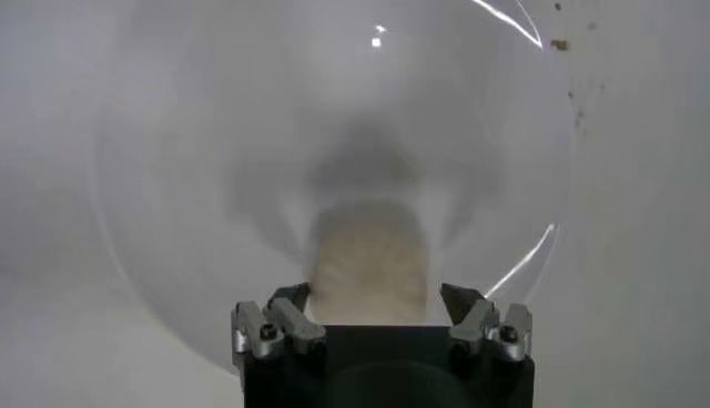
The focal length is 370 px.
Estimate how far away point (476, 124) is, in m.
0.268
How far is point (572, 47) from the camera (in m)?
0.283
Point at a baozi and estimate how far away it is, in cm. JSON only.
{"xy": [368, 261], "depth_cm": 25.9}
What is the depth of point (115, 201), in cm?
23.4
